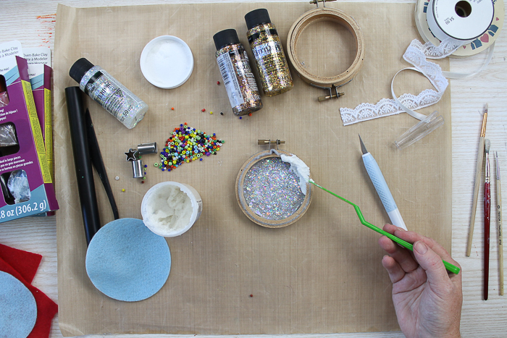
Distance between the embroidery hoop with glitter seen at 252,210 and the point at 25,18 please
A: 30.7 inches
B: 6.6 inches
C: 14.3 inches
C
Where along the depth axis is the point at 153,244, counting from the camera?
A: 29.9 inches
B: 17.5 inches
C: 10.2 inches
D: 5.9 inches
B
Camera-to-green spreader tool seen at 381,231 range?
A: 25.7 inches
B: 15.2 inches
B
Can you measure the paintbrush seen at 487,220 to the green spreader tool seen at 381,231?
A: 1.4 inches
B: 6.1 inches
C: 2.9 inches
B
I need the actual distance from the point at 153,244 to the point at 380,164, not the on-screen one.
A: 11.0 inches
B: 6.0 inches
A
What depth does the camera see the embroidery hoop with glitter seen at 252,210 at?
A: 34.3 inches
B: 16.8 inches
B
